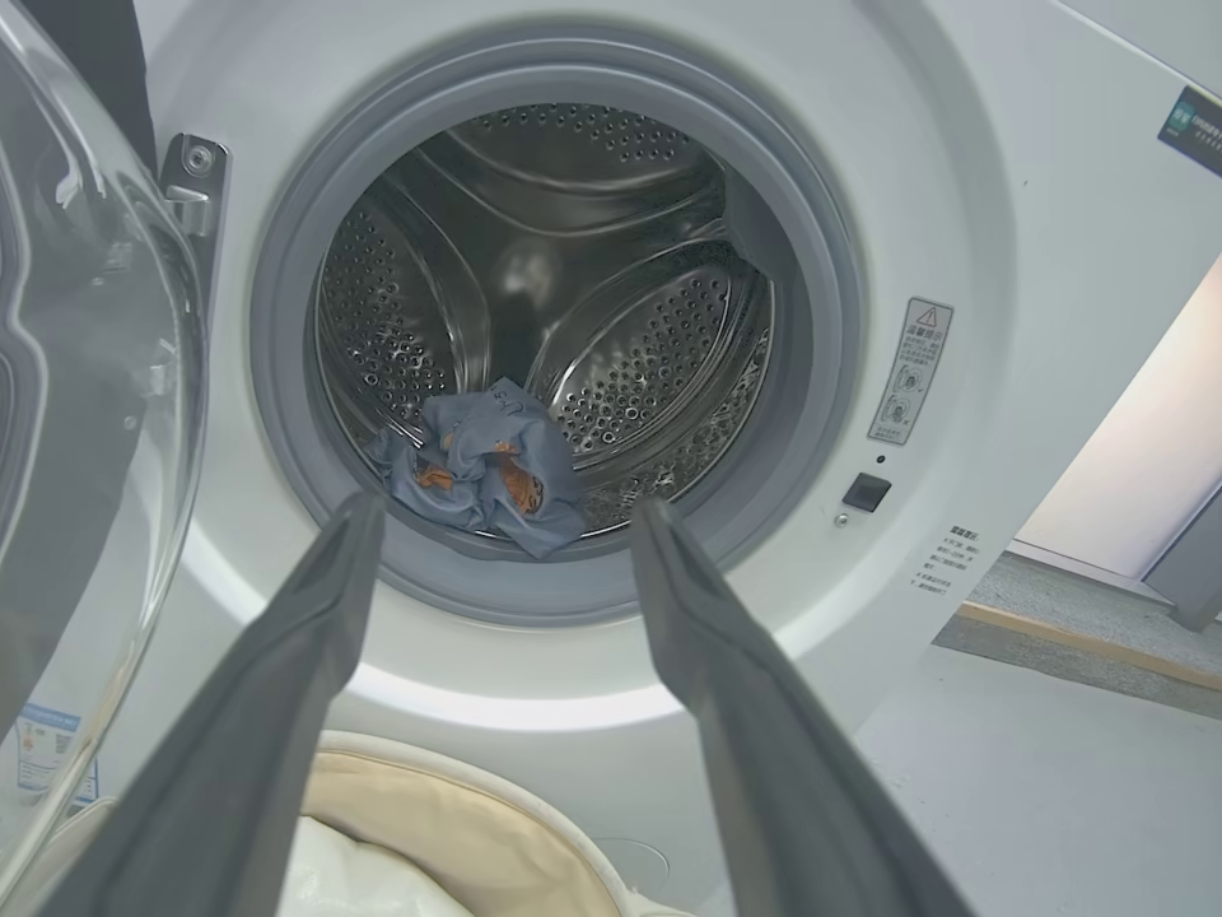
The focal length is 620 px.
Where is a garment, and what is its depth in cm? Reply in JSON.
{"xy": [489, 479], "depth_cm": 46.1}
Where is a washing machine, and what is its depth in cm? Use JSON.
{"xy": [816, 231], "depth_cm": 30.6}
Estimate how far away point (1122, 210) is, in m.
0.292
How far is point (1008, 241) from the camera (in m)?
0.300
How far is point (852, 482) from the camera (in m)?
0.379
